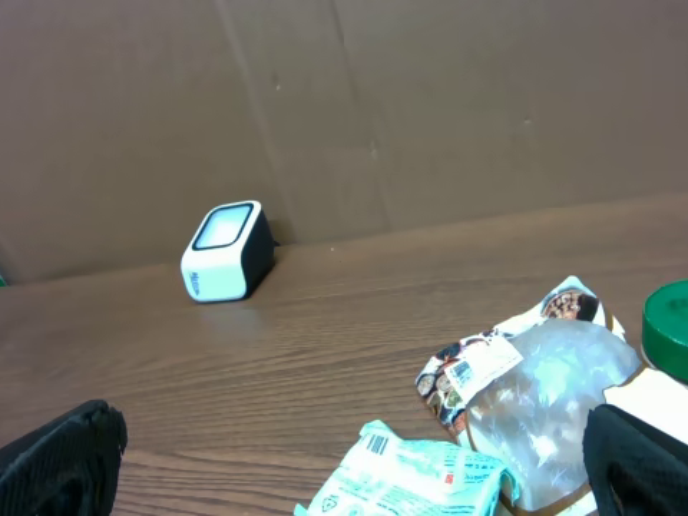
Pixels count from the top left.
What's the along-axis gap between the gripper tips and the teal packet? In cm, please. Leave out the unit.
11.6
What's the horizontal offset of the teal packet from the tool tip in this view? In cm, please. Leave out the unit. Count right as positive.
+2.7
